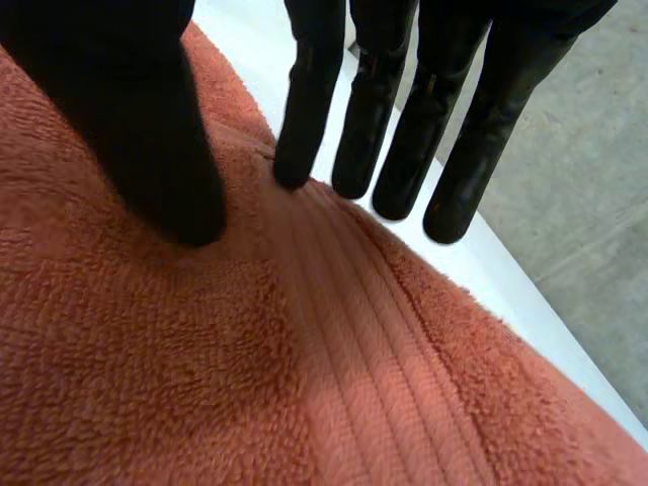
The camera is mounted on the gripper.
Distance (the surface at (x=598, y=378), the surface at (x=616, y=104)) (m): 0.306
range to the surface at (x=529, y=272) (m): 0.487
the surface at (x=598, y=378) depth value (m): 0.394
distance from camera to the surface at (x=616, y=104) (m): 0.455
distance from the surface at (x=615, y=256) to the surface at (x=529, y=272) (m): 0.089
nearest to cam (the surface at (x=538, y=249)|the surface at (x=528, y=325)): surface at (x=528, y=325)
